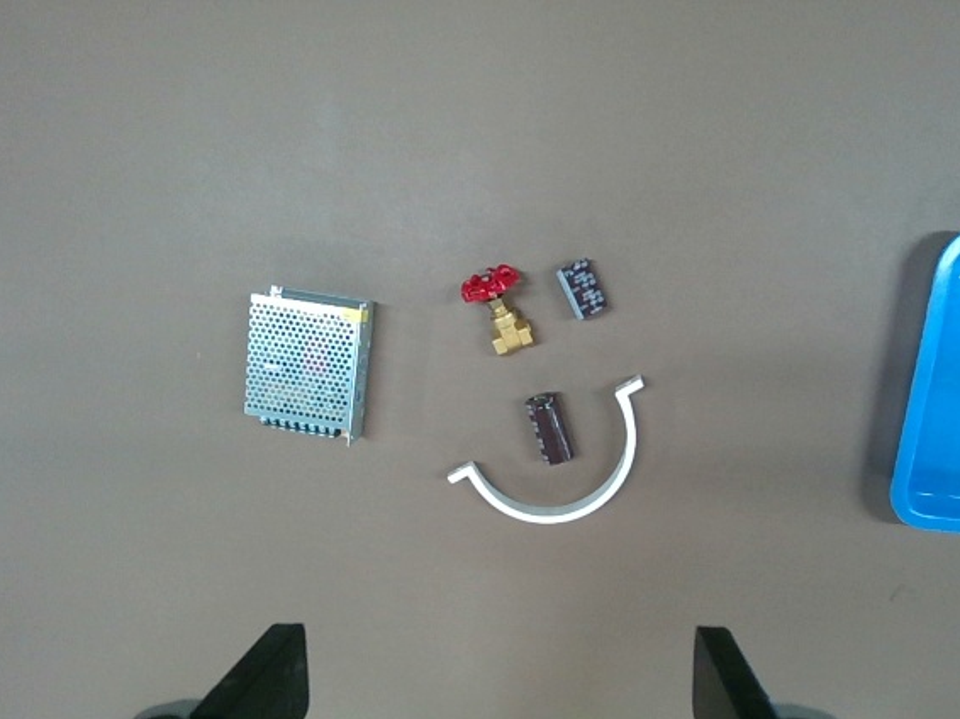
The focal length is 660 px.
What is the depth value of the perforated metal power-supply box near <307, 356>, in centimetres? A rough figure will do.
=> about 58 centimetres
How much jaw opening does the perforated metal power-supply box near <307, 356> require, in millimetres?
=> about 104 millimetres
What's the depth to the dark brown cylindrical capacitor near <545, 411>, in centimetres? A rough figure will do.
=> about 59 centimetres
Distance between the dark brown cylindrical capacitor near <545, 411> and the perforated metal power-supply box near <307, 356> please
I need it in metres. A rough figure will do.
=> about 0.22 metres
